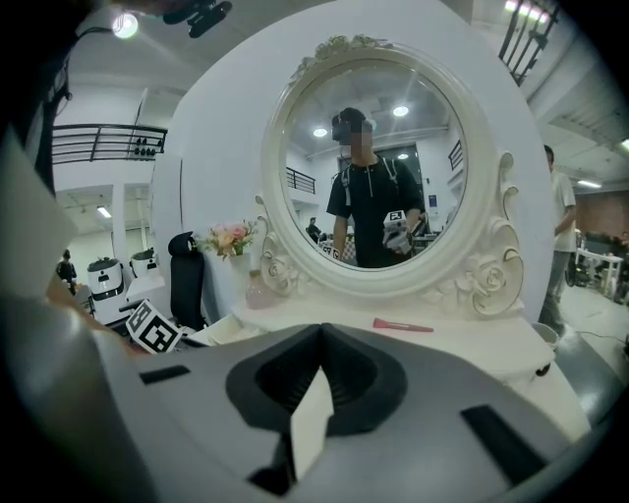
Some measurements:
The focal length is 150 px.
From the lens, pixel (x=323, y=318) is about 32.7 cm away.
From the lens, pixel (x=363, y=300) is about 31.6 cm away.
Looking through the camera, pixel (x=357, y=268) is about 34.0 cm away.
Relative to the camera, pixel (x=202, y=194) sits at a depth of 69.6 cm.
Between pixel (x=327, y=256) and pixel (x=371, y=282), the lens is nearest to pixel (x=371, y=282).
